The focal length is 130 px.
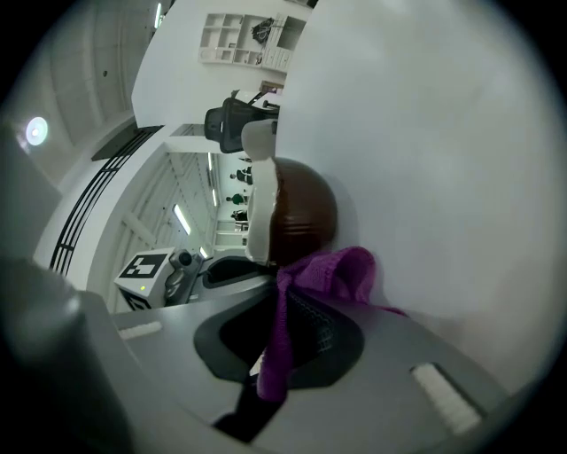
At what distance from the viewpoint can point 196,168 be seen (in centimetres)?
386.5

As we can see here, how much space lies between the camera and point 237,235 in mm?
5136

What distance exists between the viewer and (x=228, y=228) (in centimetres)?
508.7

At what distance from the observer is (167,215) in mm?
2468

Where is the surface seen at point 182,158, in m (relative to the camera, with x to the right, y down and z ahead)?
(-2.664, -1.668, 2.802)

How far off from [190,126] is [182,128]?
0.542 m

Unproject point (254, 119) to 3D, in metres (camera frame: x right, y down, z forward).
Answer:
(-0.267, -0.917, 1.011)

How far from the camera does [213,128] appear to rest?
35.53 inches

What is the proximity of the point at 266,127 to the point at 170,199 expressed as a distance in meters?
3.135

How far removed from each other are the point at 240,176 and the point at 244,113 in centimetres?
160.2

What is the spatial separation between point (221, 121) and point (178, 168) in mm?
2703

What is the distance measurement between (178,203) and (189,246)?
1.451 meters

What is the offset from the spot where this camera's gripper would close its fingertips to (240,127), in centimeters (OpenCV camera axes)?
(-38.0, -88.7, 89.8)

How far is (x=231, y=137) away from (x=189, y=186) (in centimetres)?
346.9

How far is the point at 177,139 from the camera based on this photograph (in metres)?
1.766

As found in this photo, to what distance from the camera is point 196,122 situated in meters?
2.167

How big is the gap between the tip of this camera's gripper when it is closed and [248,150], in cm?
99.4

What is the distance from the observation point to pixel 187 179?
10.870 feet

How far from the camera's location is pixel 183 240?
3302 millimetres

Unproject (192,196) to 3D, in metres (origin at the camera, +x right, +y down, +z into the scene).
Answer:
(-2.984, -0.849, 3.836)
